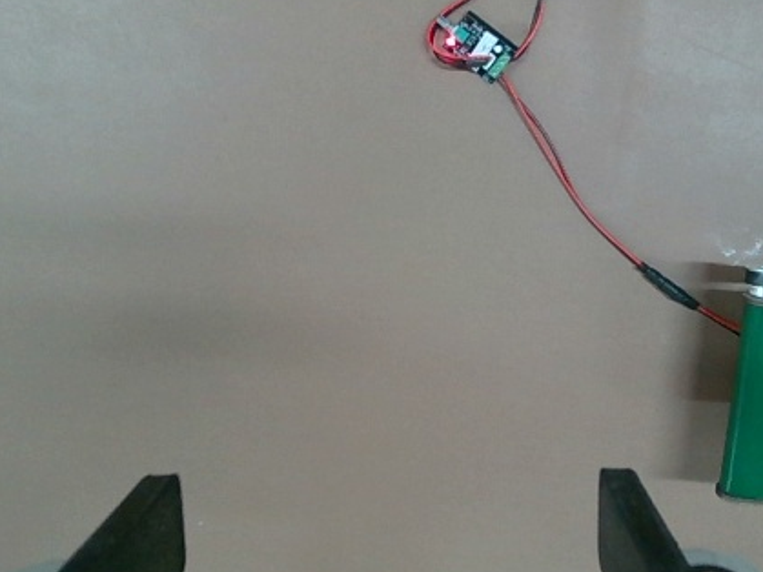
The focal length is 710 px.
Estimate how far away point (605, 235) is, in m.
0.575
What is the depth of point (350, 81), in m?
0.559
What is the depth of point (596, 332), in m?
0.585
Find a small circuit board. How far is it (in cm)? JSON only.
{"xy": [476, 40], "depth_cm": 54.5}
